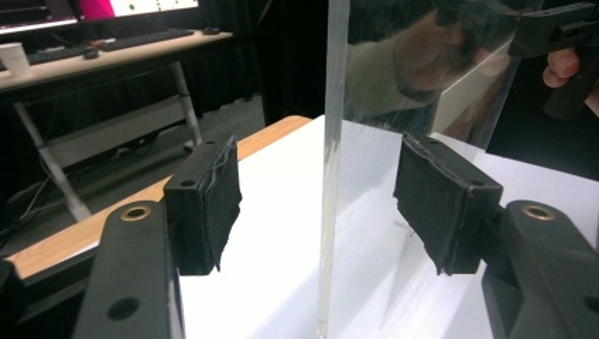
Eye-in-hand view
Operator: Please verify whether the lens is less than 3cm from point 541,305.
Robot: no
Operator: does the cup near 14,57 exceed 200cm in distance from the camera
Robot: no
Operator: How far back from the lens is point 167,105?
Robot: It's roughly 181.8cm from the lens.
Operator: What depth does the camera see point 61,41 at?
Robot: 139.8cm, roughly.
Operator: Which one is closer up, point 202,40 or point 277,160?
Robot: I'd say point 277,160.
